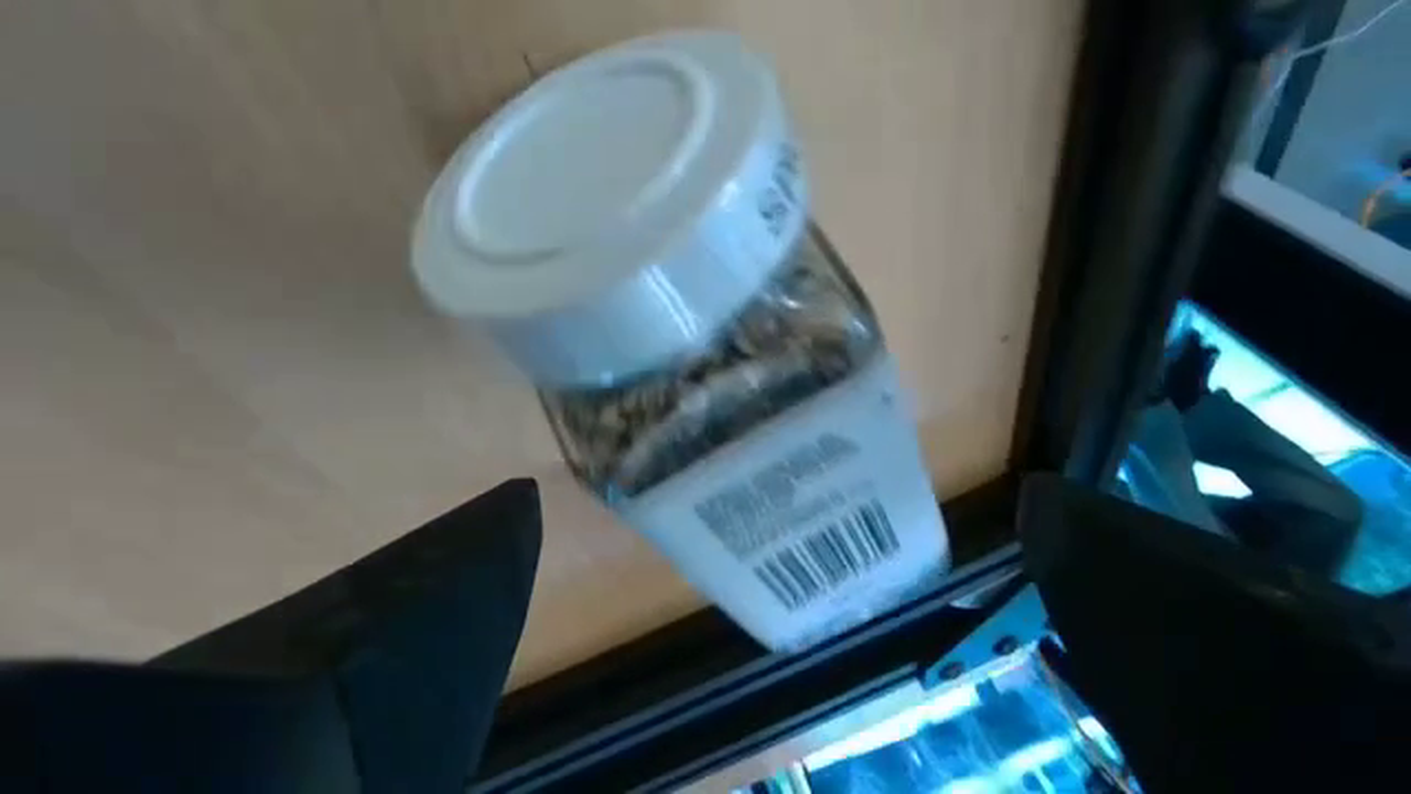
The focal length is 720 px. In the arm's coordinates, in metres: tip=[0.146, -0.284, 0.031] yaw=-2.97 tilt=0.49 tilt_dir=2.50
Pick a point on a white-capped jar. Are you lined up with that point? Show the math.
White-capped jar: pixel (620, 245)
Going straight down, the gripper lands at: (775, 522)
Offset right in the picture ≈ -0.020 m
Offset up in the picture ≈ 0.050 m
Picture right, in the arm's axes = (cos(yaw), sin(yaw)) = (cos(-2.97), sin(-2.97)) = (-0.985, -0.171)
Picture up, in the arm's axes = (-sin(yaw), cos(yaw)) = (0.171, -0.985)
Move = offset right × picture right + offset up × picture up = -0.020 × (-0.985, -0.171) + 0.050 × (0.171, -0.985) = (0.028, -0.046) m
Goal = tip + move = (0.146, -0.284) + (0.028, -0.046) = (0.174, -0.330) m
Distance to move = √(0.028² + (-0.046)²) = 0.054 m
Lined up (within 0.02 m)? 0.054 ≥ 0.02, so no
